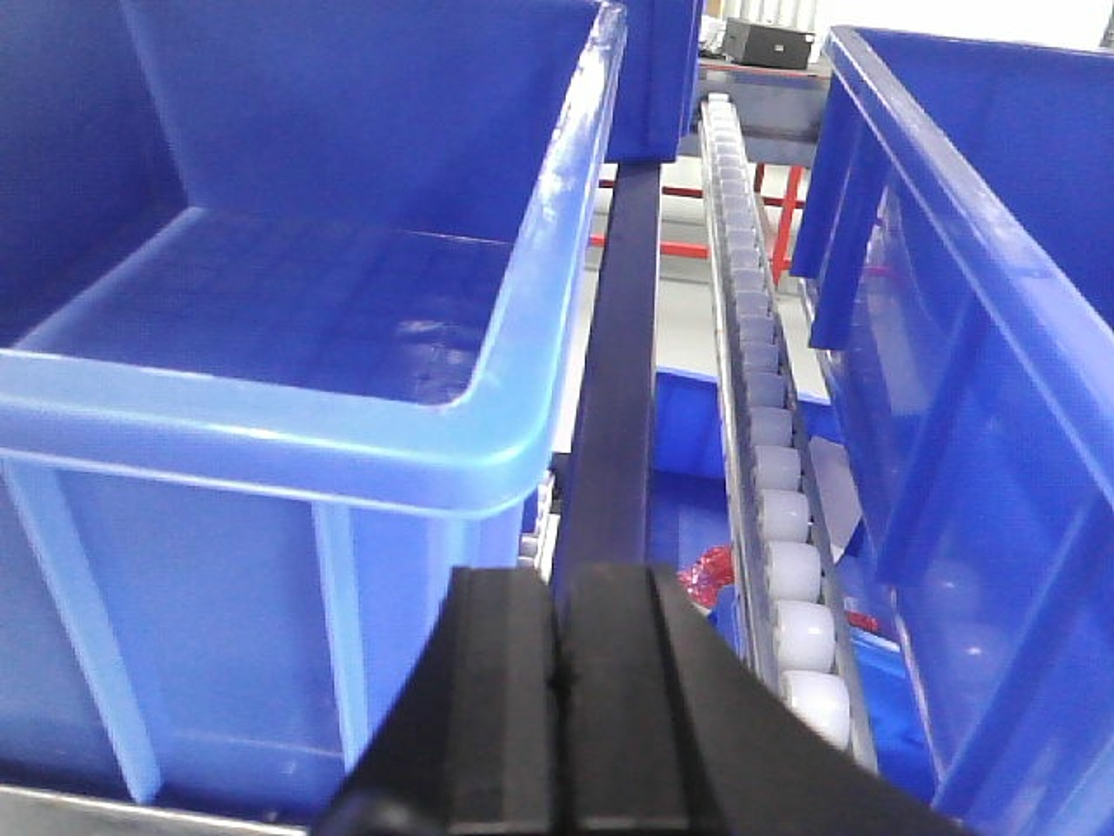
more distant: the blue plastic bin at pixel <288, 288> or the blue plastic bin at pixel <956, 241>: The blue plastic bin at pixel <288, 288>.
